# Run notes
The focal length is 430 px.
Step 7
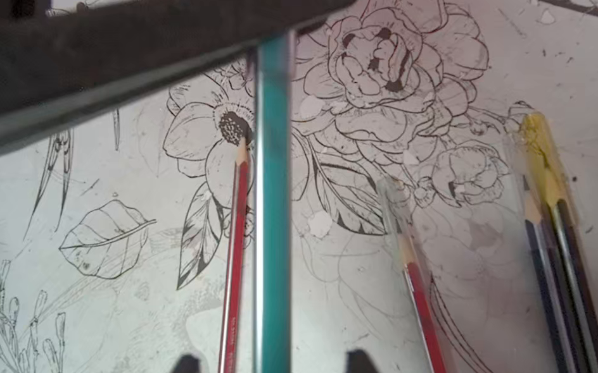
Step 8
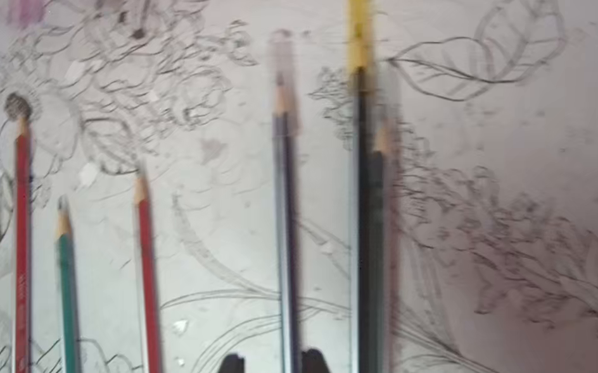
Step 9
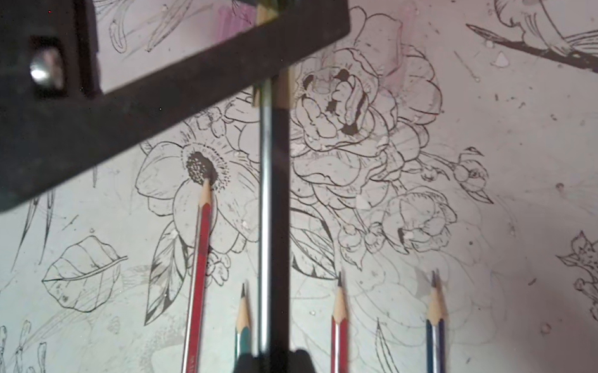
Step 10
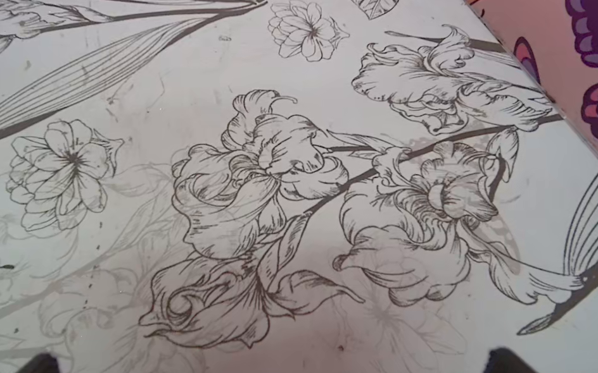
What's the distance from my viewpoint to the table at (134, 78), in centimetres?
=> From the viewpoint of this photo, the table at (134, 78) is 25.1 cm away.
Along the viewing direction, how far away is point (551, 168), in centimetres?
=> Along the camera's viewing axis, point (551, 168) is 25.6 cm out.
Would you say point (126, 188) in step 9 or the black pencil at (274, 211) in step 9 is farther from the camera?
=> Of point (126, 188) in step 9 and the black pencil at (274, 211) in step 9, the more distant from the viewpoint is point (126, 188) in step 9.
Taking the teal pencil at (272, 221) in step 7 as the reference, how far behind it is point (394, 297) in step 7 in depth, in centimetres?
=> The extra depth of point (394, 297) in step 7 over the teal pencil at (272, 221) in step 7 is 10.0 cm.
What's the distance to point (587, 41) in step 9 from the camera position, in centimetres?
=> From the look of it, point (587, 41) in step 9 is 19.9 cm from the camera.
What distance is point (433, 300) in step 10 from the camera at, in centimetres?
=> Point (433, 300) in step 10 lies at roughly 20.3 cm from the camera.
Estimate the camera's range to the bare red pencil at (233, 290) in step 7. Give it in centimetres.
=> The camera sees the bare red pencil at (233, 290) in step 7 at a depth of 20.9 cm.
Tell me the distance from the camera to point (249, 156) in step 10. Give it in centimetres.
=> The picture puts point (249, 156) in step 10 at a depth of 23.2 cm.
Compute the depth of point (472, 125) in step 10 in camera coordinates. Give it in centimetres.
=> Point (472, 125) in step 10 appears at a camera distance of 26.8 cm.
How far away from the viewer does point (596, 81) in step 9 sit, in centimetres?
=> Point (596, 81) in step 9 sits 19.6 cm from the camera.
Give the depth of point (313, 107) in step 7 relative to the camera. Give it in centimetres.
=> The distance from the camera to point (313, 107) in step 7 is 22.3 cm.
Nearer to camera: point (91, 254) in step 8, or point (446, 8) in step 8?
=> Of point (91, 254) in step 8 and point (446, 8) in step 8, the shallower in depth is point (446, 8) in step 8.
